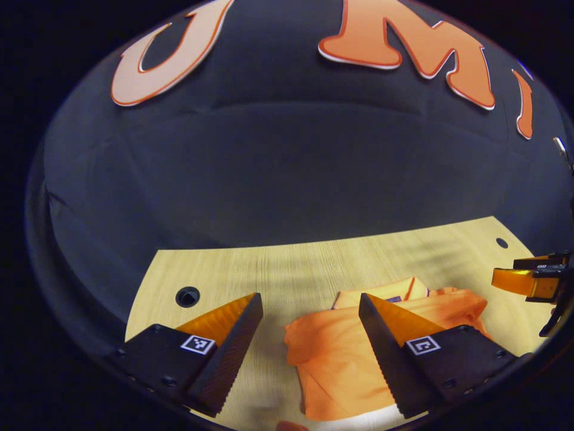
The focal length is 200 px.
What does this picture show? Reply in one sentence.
A fisheye view shows gripper fingers over a light wooden tabletop with an orange cloth item on it, in front of a dark fabric backdrop with large orange letters.
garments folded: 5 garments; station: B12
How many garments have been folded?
5 garments
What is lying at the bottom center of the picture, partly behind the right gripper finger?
An orange cloth item
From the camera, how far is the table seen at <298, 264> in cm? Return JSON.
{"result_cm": 37.4}
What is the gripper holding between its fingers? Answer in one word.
Nothing
